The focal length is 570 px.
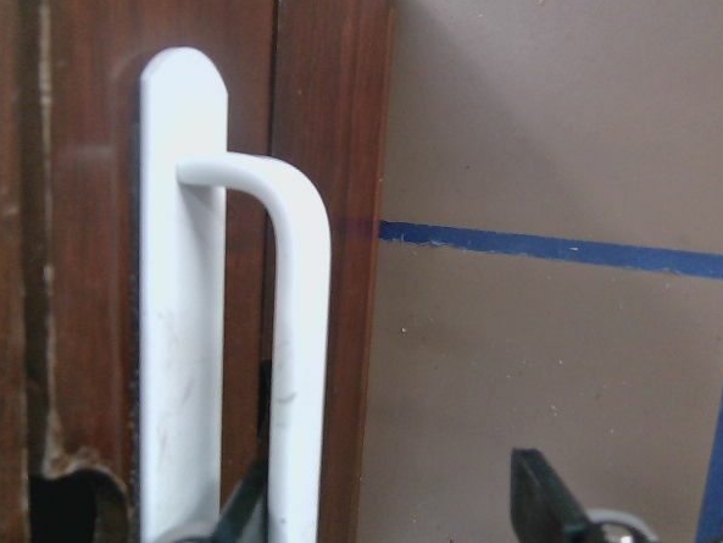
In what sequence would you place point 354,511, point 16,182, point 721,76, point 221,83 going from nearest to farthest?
point 16,182 → point 221,83 → point 721,76 → point 354,511

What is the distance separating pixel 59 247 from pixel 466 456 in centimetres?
22.9

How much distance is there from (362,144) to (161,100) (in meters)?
0.136

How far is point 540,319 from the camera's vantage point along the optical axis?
0.849ft

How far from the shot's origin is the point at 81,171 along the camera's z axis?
10.0cm

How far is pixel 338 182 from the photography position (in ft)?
0.719

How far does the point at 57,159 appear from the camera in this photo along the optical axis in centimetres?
9.5

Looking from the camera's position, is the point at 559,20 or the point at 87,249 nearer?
the point at 87,249

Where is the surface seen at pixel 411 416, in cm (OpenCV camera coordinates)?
(2.5, 7.3, 28.5)

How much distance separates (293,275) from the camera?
113 millimetres

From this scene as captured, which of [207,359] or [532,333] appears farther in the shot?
[532,333]

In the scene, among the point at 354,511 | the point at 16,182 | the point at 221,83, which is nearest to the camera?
the point at 16,182

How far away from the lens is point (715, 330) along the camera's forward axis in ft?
0.773

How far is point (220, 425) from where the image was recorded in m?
0.142

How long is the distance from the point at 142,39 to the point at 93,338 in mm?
59

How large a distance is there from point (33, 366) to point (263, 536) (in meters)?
0.064

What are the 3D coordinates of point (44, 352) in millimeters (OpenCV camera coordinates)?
(-55, 14, 97)

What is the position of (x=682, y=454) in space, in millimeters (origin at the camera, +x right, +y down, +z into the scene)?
(138, 79, 245)

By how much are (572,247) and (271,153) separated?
0.489ft

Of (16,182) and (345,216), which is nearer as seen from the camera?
(16,182)

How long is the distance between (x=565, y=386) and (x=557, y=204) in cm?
8.2

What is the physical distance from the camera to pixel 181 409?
0.126 m

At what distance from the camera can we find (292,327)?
11.3 cm
